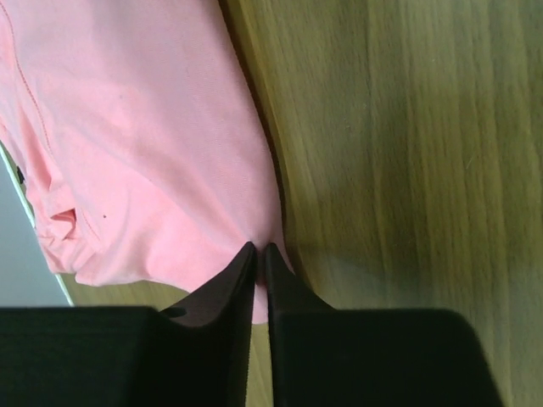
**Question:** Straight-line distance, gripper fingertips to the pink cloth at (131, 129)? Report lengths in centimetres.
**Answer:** 10

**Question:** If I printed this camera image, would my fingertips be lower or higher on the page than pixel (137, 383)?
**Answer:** higher

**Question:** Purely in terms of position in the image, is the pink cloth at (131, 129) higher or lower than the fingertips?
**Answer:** higher

